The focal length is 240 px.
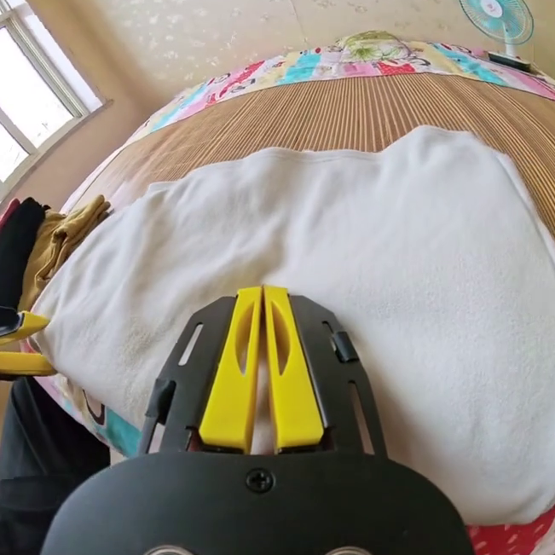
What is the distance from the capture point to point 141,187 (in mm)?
479

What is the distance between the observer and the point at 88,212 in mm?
442

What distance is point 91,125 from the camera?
1.247 metres

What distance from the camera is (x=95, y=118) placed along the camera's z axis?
125.3 cm

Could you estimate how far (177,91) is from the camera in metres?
1.433

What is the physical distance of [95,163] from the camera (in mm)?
1337
